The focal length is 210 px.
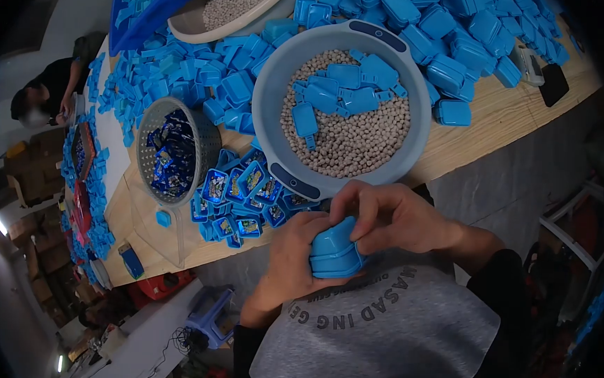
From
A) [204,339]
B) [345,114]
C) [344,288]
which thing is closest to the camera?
[344,288]

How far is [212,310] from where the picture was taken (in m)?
1.332

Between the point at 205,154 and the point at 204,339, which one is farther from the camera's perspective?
the point at 204,339

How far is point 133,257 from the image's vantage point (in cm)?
76.7

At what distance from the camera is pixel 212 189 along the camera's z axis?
0.364 m

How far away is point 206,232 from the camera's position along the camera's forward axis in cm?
48.2

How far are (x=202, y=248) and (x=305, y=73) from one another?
506 mm

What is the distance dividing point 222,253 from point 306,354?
1.352 feet

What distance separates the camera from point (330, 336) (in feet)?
0.590

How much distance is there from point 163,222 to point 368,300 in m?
0.631

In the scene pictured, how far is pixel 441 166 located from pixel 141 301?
2556 millimetres

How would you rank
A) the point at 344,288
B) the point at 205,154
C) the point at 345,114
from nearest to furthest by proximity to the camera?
the point at 344,288
the point at 345,114
the point at 205,154

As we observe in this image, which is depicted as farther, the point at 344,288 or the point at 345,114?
the point at 345,114

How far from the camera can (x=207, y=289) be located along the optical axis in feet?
5.953

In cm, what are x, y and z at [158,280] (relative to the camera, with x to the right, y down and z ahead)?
(-122.9, 77.1, 140.6)

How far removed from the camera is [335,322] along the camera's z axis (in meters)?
0.191

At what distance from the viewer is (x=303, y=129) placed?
35.4 cm

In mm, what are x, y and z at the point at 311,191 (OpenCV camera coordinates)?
(14, 3, 315)

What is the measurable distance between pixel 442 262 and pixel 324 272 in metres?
0.257

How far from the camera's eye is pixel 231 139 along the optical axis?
1.425 feet

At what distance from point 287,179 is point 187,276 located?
192.3 centimetres

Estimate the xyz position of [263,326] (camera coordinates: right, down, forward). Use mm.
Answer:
(-59, 212, 279)
